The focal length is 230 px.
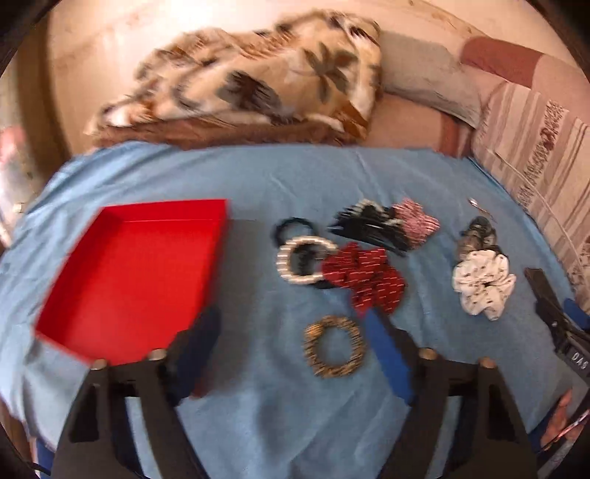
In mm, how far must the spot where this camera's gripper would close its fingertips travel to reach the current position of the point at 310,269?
124

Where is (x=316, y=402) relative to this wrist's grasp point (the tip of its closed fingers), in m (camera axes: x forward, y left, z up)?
(0.024, -0.019, -0.093)

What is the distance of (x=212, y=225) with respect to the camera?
292 millimetres

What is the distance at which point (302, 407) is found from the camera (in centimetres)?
15.1

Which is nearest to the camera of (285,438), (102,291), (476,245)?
(285,438)

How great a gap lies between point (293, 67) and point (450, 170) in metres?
0.46

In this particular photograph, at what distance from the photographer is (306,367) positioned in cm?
17.7

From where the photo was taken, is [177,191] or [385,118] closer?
[177,191]

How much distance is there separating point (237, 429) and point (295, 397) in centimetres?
5.6

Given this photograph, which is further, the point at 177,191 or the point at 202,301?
the point at 177,191

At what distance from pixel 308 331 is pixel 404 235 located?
16.9 cm

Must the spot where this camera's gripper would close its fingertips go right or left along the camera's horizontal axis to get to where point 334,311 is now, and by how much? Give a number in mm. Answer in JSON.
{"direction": "right", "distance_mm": 42}

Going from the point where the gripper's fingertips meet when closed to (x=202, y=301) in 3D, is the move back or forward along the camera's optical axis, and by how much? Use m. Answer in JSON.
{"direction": "forward", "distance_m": 0.056}

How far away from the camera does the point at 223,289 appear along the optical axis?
232mm

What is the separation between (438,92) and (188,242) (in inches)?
26.61

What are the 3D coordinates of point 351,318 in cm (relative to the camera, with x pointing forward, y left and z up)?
(21.4, -5.8, -7.1)

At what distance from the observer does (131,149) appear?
45.6cm

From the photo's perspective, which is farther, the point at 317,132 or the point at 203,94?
the point at 317,132

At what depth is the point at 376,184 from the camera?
38.4cm

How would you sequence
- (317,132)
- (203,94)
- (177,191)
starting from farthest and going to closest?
(317,132)
(203,94)
(177,191)

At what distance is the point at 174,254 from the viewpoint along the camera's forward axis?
255 mm

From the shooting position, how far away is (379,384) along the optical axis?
0.535 feet

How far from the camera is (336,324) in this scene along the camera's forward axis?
204 mm

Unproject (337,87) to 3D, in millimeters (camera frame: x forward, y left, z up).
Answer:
(420, -101, 369)

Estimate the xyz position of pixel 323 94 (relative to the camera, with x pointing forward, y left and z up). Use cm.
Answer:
(43.0, -7.0, 34.8)

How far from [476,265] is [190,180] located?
46.9 cm

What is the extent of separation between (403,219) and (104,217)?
46.3cm
